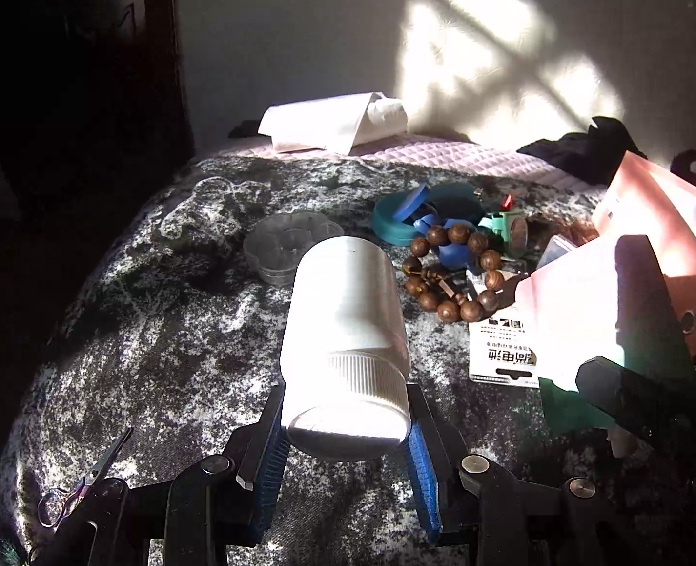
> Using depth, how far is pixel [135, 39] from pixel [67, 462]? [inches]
Around 34.5 in
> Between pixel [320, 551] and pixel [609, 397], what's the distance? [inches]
Around 7.3 in
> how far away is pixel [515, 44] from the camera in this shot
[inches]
Around 21.0 in
